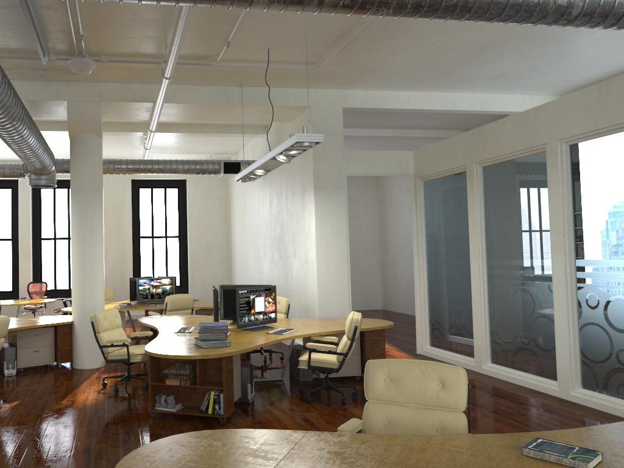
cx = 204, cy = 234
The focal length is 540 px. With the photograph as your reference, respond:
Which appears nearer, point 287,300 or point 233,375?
point 233,375

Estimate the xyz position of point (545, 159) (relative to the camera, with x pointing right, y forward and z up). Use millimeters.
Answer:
(4075, 6445, 883)

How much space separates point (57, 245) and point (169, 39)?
15.7m

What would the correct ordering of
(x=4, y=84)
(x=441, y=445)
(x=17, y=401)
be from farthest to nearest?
(x=17, y=401)
(x=4, y=84)
(x=441, y=445)

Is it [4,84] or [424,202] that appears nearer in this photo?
[4,84]

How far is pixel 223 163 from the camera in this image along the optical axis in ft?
36.9

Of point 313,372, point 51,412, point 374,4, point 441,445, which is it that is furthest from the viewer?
point 313,372

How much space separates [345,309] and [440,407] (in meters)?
5.64

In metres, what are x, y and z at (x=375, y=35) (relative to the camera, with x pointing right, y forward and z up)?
(2.15, 6.79, 2.50)

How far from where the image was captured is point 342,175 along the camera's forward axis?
29.3 ft

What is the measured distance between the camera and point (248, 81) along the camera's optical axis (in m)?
8.48

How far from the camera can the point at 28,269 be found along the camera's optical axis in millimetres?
14711

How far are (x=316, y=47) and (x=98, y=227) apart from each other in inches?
166

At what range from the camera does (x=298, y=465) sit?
2.47 m

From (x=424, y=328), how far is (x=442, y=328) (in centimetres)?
41

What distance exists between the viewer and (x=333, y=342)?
22.0 ft

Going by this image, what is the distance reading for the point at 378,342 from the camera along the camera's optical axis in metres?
7.17

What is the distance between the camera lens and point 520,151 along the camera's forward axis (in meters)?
6.76

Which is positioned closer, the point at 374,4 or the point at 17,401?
the point at 374,4

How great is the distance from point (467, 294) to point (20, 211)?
1130 centimetres

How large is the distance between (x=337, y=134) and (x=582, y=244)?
400 centimetres

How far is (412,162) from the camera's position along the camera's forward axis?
30.0 ft

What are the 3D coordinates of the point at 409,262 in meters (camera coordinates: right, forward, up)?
(5.60, 14.75, -0.79)
